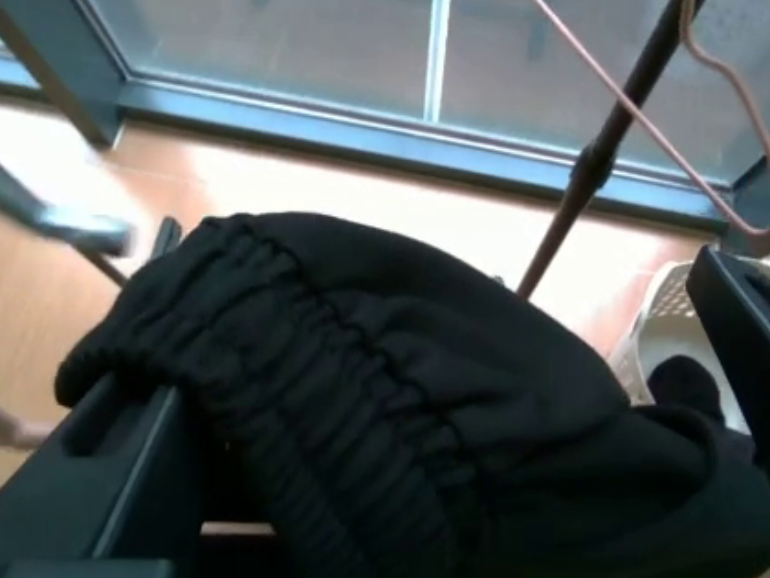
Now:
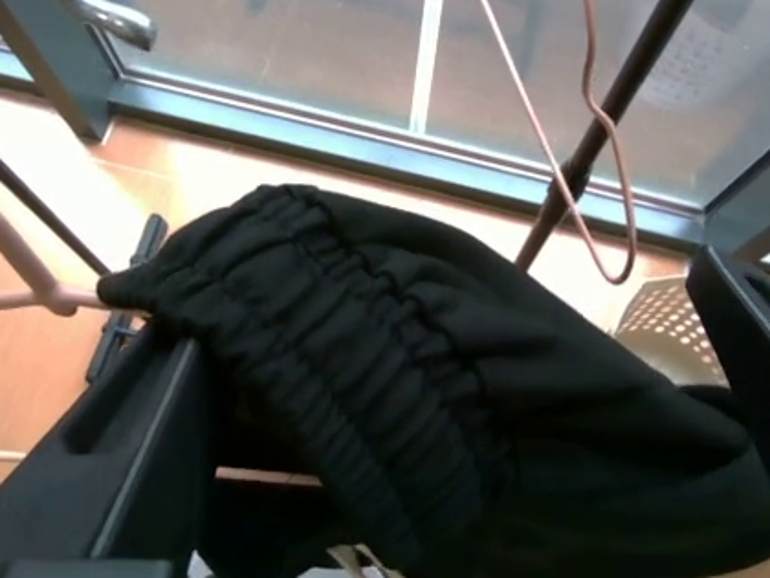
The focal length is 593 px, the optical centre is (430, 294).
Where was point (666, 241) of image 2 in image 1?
[693, 221]
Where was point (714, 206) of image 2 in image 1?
[743, 183]
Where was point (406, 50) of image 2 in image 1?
[415, 36]
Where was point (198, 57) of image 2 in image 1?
[205, 55]
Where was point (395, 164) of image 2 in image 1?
[409, 154]
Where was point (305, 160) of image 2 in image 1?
[317, 155]
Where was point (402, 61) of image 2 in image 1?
[412, 48]
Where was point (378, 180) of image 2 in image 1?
[393, 173]
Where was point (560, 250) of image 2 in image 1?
[586, 236]
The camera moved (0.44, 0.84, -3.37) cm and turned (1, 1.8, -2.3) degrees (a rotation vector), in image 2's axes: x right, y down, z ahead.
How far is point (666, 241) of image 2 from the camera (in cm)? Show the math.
In image 1: (693, 221)
Lens distortion: small
With the camera's turn undone = (693, 221) rotated by (-1, -1.8, 2.3) degrees = (673, 242)
Shift in x = 673 − 666 = 7 px, too small to triangulate
Depth by eye ≈ 144.9 cm
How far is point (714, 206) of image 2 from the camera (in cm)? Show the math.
In image 1: (743, 183)
Lens distortion: small
With the camera's turn undone = (743, 183) rotated by (-1, -1.8, 2.3) degrees = (723, 207)
Shift in x = 723 − 714 = 9 px, too small to triangulate
Depth by eye ≈ 140.9 cm
